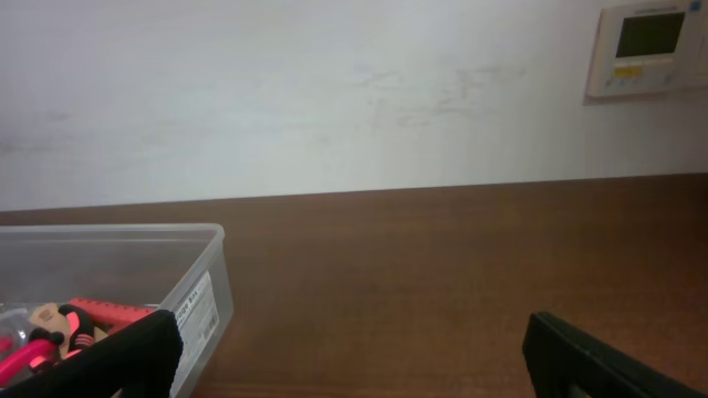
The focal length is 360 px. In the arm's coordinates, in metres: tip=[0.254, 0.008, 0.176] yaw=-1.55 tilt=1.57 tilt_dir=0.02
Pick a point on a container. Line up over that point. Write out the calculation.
Container: pixel (151, 264)
Spot straight below the gripper: below the image
Gap right in the image: about -0.220 m
Gap up in the image: about 0.233 m
Image right, in the arm's axes = (cos(yaw), sin(yaw)) = (cos(-1.55), sin(-1.55)) = (0.021, -1.000)
Image up, in the arm's axes = (-sin(yaw), cos(yaw)) = (1.000, 0.021)
Move = gap right * image right + gap up * image up = -0.220 * (0.021, -1.000) + 0.233 * (1.000, 0.021) = (0.228, 0.225) m
Target = tip + move = (0.254, 0.008) + (0.228, 0.225) = (0.482, 0.233) m
Length of the move = sqrt(0.228^2 + 0.225^2) = 0.320 m
Lined up already (within 0.02 m)? 0.320 >= 0.02, so no
